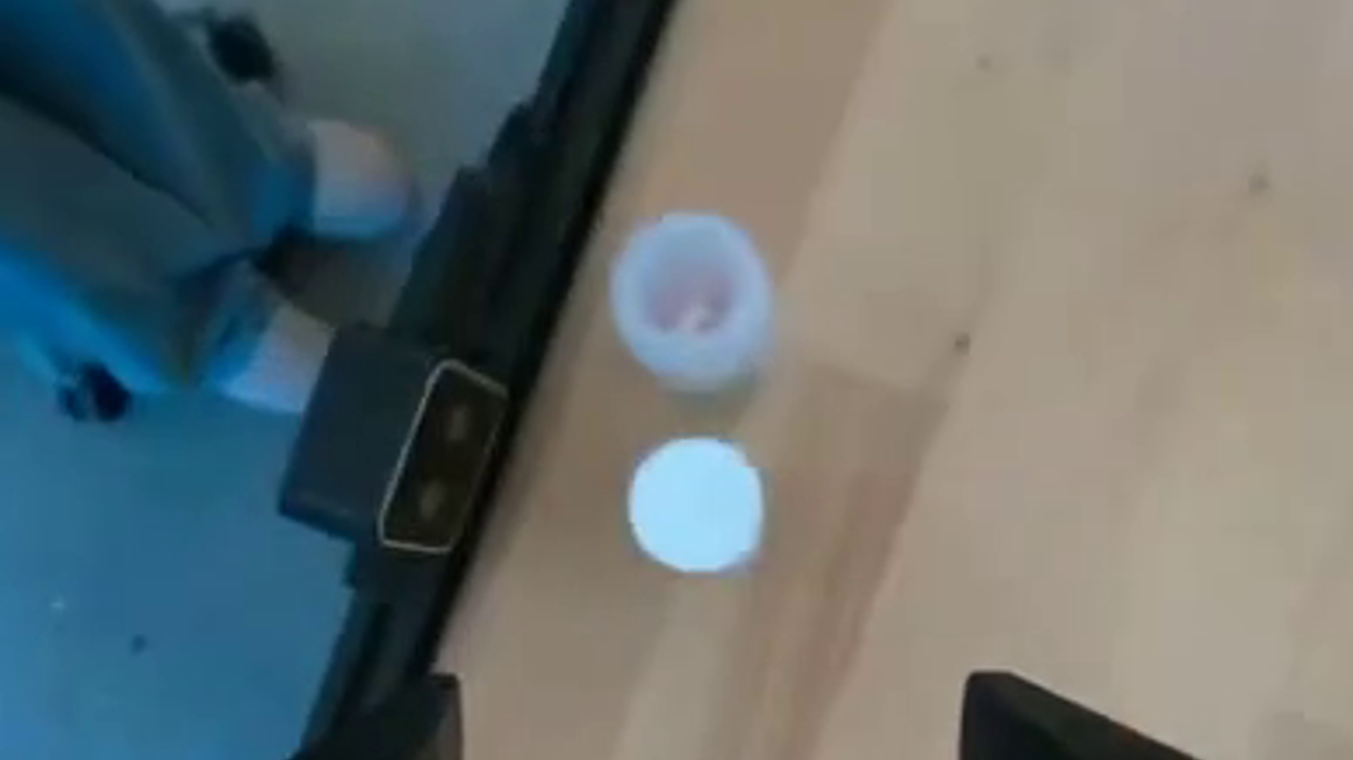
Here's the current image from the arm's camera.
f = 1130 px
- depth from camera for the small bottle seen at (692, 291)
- ~8.9 inches
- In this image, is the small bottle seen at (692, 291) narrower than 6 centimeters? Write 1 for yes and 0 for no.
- 1
